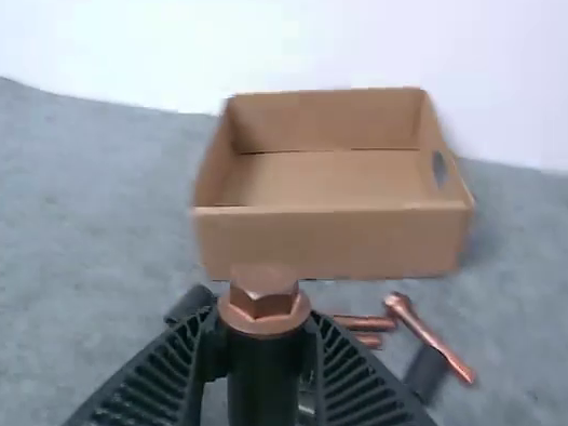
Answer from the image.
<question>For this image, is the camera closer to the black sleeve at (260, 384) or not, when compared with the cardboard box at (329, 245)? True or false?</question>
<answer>True.</answer>
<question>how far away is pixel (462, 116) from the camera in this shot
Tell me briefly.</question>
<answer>47.5 cm, roughly.</answer>
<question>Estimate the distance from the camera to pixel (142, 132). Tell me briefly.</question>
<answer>55.0 cm.</answer>
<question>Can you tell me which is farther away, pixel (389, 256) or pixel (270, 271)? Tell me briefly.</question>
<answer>Looks like pixel (389, 256).</answer>
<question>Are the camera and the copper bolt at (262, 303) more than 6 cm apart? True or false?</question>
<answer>True.</answer>
